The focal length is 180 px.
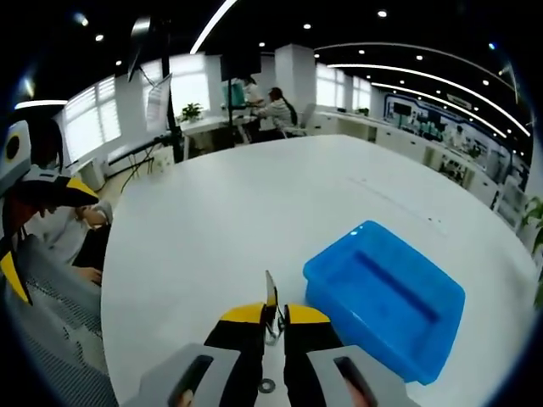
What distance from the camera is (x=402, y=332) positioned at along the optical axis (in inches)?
4.98

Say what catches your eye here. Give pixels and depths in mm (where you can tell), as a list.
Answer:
- blue container (386, 297): 166 mm
- tweezers (270, 292)

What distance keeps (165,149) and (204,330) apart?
1.697 ft

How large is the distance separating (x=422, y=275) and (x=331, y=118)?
123.80 inches

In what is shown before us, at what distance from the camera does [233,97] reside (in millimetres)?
1412

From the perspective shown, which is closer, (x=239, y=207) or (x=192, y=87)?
(x=239, y=207)

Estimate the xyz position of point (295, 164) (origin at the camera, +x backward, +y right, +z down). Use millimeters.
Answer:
(-494, 63, -151)

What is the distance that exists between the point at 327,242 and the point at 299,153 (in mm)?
435

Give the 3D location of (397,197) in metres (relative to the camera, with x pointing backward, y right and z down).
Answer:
(-0.355, 0.297, -0.050)

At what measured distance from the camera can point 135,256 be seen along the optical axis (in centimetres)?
21.8

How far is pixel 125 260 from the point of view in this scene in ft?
0.684

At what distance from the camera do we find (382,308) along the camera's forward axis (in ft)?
0.513

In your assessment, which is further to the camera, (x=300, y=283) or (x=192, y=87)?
(x=192, y=87)

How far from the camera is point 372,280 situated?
0.618ft

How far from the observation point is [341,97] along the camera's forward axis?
442.8 centimetres

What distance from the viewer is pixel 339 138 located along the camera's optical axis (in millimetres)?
853

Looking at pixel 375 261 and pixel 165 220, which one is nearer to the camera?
pixel 375 261

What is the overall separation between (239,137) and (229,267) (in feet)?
7.342
